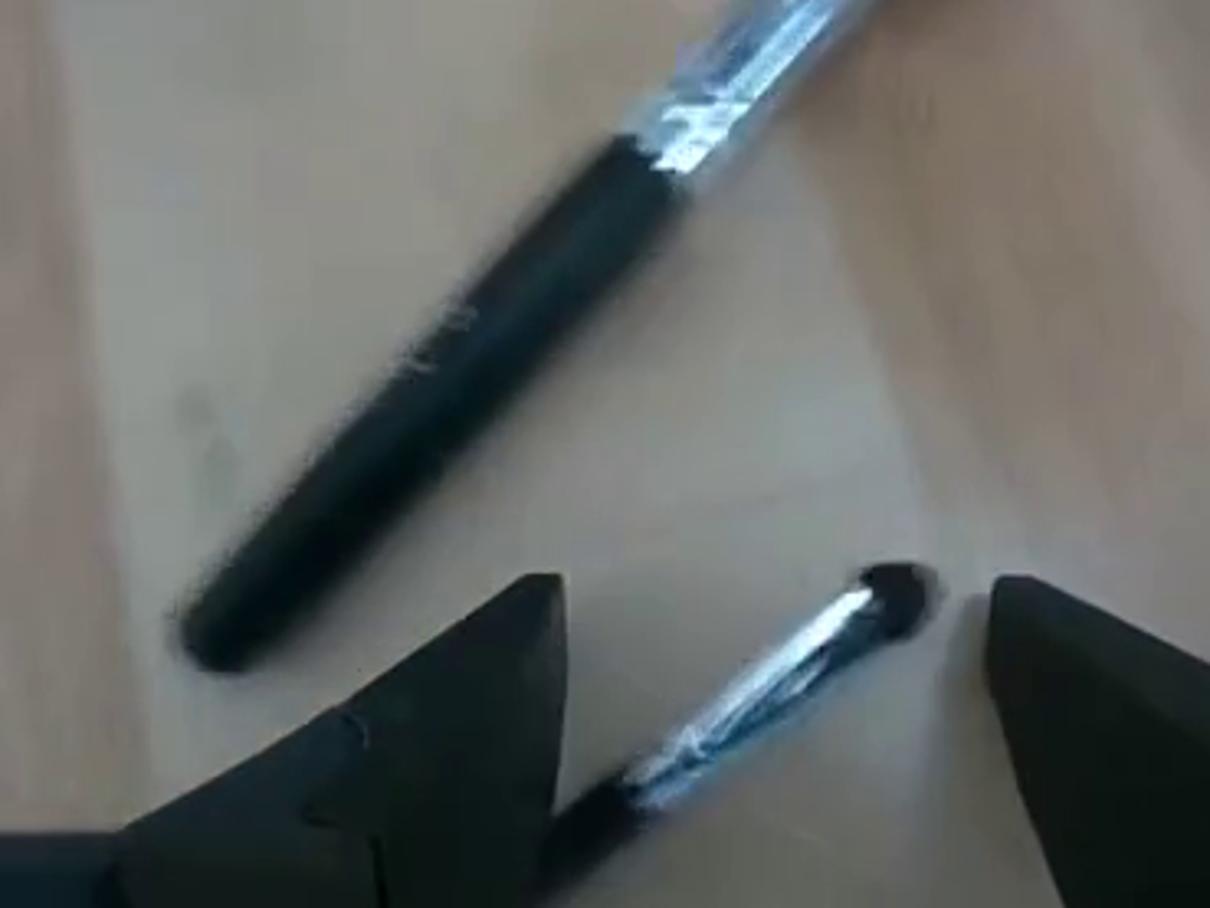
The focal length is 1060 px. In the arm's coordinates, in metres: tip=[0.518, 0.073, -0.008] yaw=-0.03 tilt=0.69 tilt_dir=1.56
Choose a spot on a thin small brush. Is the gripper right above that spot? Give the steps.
Thin small brush: pixel (742, 693)
Where the gripper would land: (781, 605)
Gap right in the picture ≈ -0.005 m
Gap up in the picture ≈ -0.009 m
Picture right, in the arm's axes = (cos(yaw), sin(yaw)) = (cos(-0.03), sin(-0.03)) = (1.000, -0.030)
Picture up, in the arm's axes = (-sin(yaw), cos(yaw)) = (0.030, 1.000)
Move = gap right × picture right + gap up × picture up = -0.005 × (1.000, -0.030) + (-0.009) × (0.030, 1.000) = (-0.005, -0.009) m
New position = tip + move = (0.518, 0.073) + (-0.005, -0.009) = (0.513, 0.064) m
Distance to move = √((-0.005)² + (-0.009)²) = 0.010 m
Lined up (within 0.02 m)? 0.010 < 0.02, so yes
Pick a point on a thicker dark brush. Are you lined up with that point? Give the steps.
Thicker dark brush: pixel (545, 260)
Where the gripper would land: (781, 605)
Gap right in the picture ≈ -0.024 m
Gap up in the picture ≈ 0.034 m
Picture right, in the arm's axes = (cos(yaw), sin(yaw)) = (cos(-0.03), sin(-0.03)) = (1.000, -0.030)
Picture up, in the arm's axes = (-sin(yaw), cos(yaw)) = (0.030, 1.000)
Move = gap right × picture right + gap up × picture up = -0.024 × (1.000, -0.030) + 0.034 × (0.030, 1.000) = (-0.023, 0.035) m
New position = tip + move = (0.518, 0.073) + (-0.023, 0.035) = (0.495, 0.108) m
Distance to move = √((-0.023)² + 0.035²) = 0.042 m
Lined up (within 0.02 m)? 0.042 ≥ 0.02, so no
